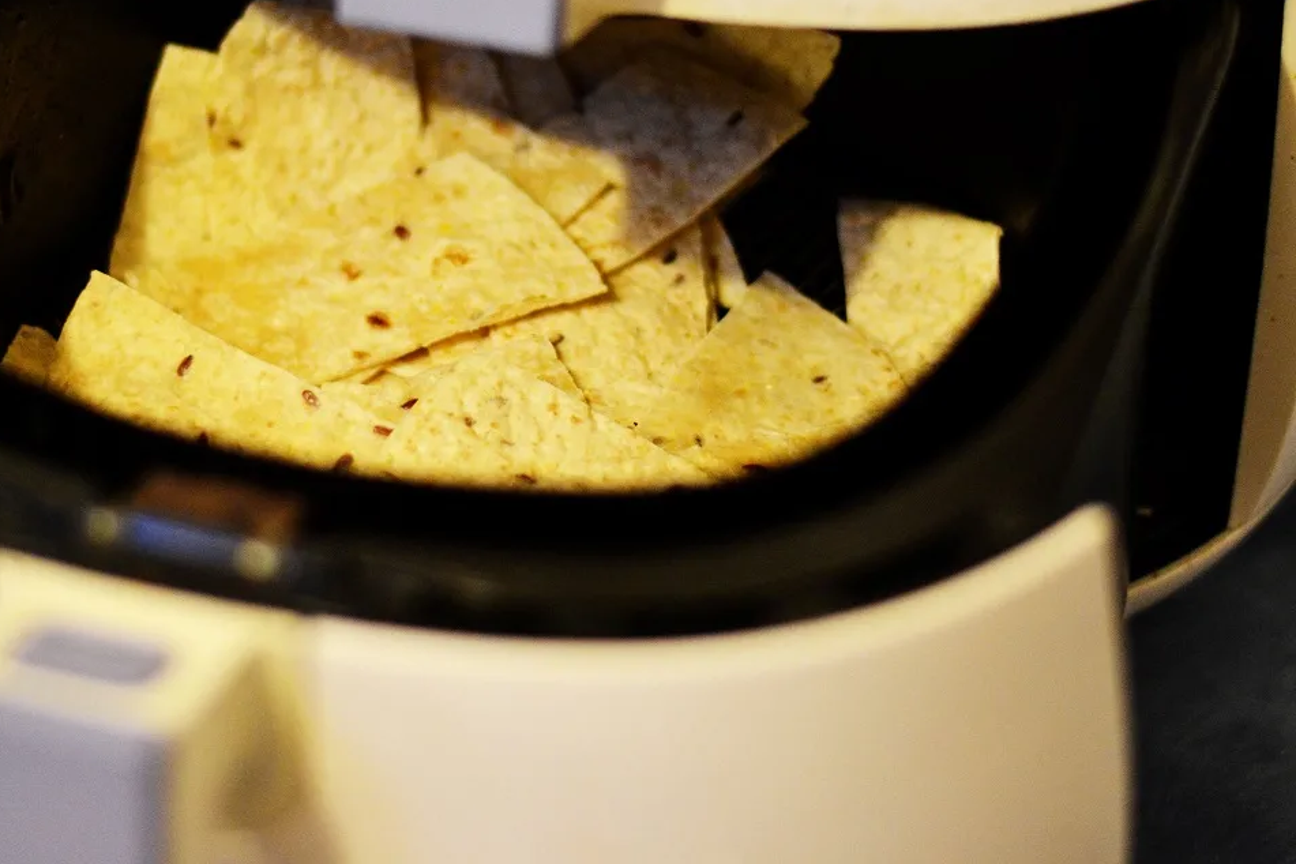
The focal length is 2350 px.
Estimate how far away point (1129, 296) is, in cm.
32.8
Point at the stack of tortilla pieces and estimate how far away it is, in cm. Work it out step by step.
Pixel: (495, 265)
Endpoints: (29, 330), (994, 281)
Span in pixels = √((994 - 29)² + (330 - 281)²) = 966 px
Physical span ≈ 17.5 cm
Distance from the camera = focal length × physical span / span in pixels = 2350 × 17.5 / 966 = 42.6 cm
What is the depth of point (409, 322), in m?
0.411
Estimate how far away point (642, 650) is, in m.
0.298
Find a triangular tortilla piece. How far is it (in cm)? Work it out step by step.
Pixel: (387, 273)
Endpoints: (168, 305), (567, 237)
Span in pixels = √((567 - 168)² + (305 - 237)²) = 405 px
Physical span ≈ 7.3 cm
Distance from the camera = focal length × physical span / span in pixels = 2350 × 7.3 / 405 = 42.4 cm
